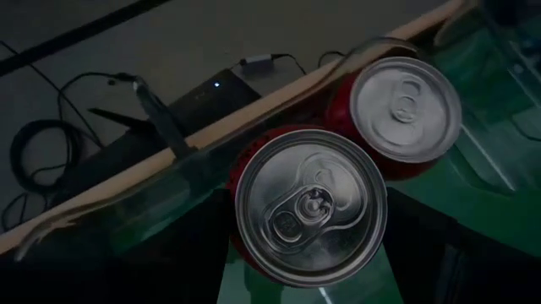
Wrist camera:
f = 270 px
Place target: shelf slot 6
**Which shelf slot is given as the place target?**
Slot 6

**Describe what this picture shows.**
A dim view from above of two red drink cans by the wooden edge of a green surface, with dark gripper fingers around the nearer can and a black device and cables on the floor beyond.

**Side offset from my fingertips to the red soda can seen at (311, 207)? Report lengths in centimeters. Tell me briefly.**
Close to 0.3 centimeters right.

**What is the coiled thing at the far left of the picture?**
A black cable

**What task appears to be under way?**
Gripping a drink can

